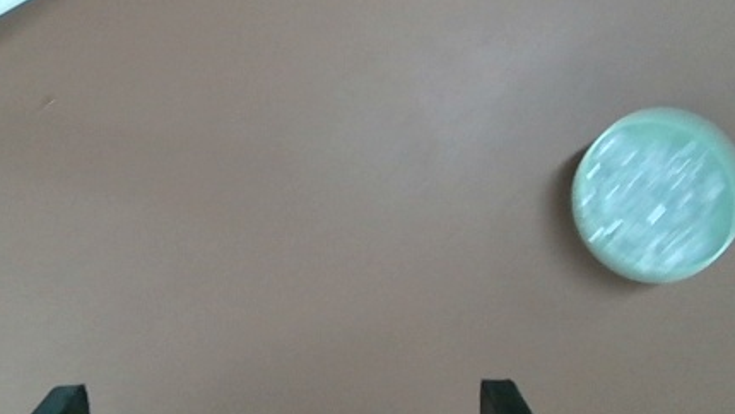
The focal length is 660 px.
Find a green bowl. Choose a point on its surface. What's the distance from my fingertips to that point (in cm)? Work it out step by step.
Where the fingertips would meet: pixel (286, 394), depth ≈ 16.4 cm
Green bowl: pixel (662, 180), depth ≈ 55.6 cm
Ahead = object depth - fingertip depth = 55.6 - 16.4 = 39.2 cm
Right of the fingertips ≈ 29.1 cm
Down from the fingertips ≈ -3.7 cm
Distance = √(ahead² + right² + down²) = √(39.2² + 29.1² + (-3.7)²) = 49.0 cm
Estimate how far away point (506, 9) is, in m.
0.614
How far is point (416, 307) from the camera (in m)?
0.589
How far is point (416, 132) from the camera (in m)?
0.606
